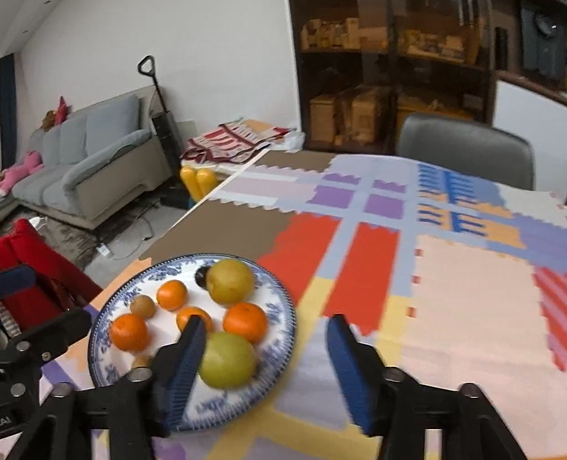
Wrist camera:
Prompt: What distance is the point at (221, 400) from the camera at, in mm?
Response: Approx. 186 millimetres

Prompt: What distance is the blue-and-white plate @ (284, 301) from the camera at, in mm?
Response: Approx. 267 millimetres

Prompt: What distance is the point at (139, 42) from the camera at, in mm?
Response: Approx. 1542 millimetres

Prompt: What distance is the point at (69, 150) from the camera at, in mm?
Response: Approx. 2137 millimetres

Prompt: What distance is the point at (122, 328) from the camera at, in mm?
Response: Approx. 218 millimetres

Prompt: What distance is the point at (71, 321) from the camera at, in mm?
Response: Approx. 100 millimetres

